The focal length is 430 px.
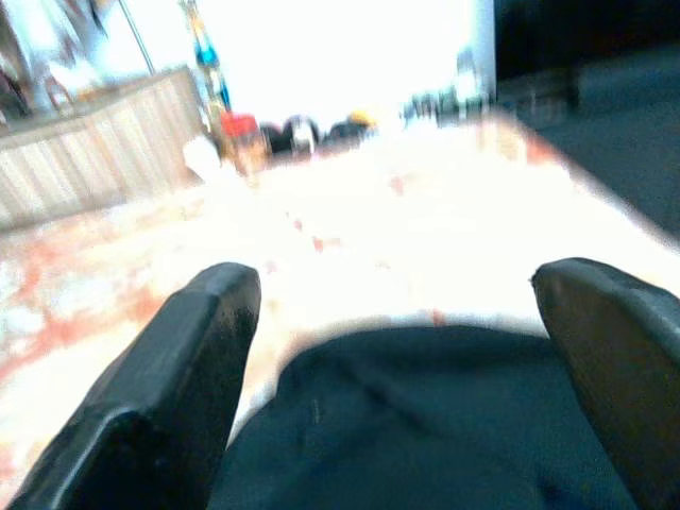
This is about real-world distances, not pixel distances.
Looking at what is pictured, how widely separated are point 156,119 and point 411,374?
0.94 m

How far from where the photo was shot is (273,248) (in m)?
0.46

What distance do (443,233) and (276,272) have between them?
0.532ft

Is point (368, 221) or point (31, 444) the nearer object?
point (31, 444)

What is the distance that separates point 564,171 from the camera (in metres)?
0.45

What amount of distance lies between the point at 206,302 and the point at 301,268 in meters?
0.33

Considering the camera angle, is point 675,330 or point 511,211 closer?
point 675,330

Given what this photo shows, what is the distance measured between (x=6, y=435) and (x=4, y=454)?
0.02m

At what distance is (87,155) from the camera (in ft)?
2.66

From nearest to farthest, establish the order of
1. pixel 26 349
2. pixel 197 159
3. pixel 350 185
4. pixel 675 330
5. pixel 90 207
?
1. pixel 675 330
2. pixel 26 349
3. pixel 350 185
4. pixel 90 207
5. pixel 197 159

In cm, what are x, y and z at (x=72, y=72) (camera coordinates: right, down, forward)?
(-63.5, -42.2, 101.1)

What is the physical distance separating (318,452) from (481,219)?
273mm

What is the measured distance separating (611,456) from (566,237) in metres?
0.31

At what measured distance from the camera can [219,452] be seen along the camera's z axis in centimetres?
7.3

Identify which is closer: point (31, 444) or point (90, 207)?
point (31, 444)

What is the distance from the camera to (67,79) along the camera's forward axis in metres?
0.98

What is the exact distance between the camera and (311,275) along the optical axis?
1.287 ft

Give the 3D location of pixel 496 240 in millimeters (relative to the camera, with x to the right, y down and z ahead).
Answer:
(136, -9, 373)

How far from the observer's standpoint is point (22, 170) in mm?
827

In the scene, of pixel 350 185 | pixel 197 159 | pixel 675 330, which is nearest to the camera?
pixel 675 330

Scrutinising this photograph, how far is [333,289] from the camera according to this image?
367mm

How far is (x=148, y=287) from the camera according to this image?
0.45m

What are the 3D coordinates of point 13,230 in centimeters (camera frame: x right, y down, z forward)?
(-56.3, -3.6, 73.3)
